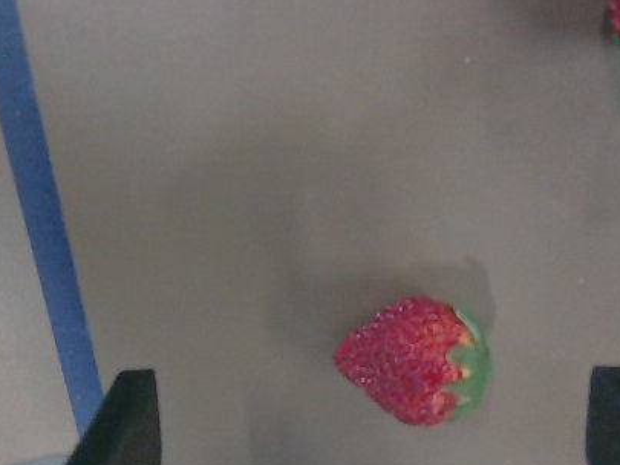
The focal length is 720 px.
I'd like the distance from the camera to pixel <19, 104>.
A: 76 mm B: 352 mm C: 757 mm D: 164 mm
D: 164 mm
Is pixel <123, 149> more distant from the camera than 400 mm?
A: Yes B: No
B: No
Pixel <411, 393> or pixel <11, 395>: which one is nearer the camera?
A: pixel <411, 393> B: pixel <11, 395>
A: pixel <411, 393>
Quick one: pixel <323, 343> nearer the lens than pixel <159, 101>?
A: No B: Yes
A: No
